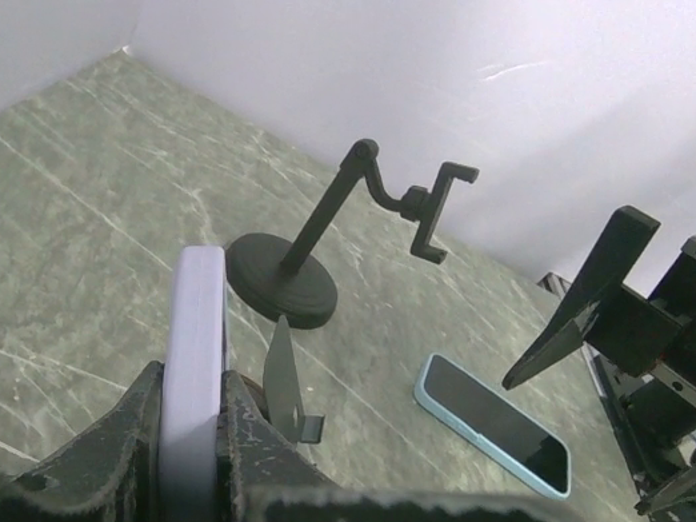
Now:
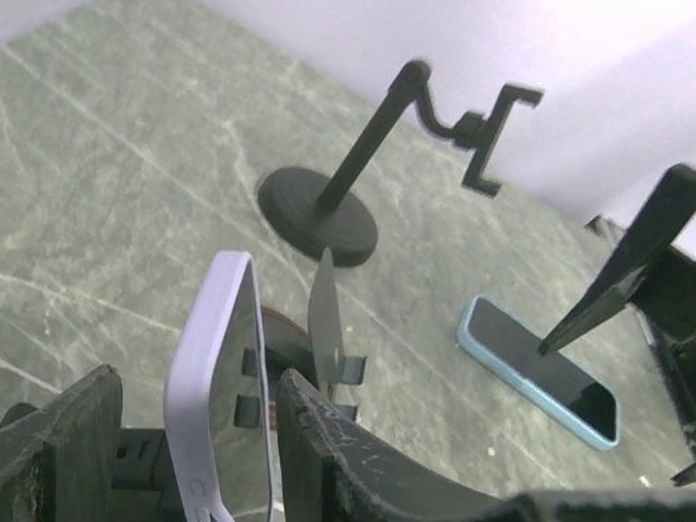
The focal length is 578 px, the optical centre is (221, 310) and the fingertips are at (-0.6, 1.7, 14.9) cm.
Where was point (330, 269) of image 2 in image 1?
[286, 334]
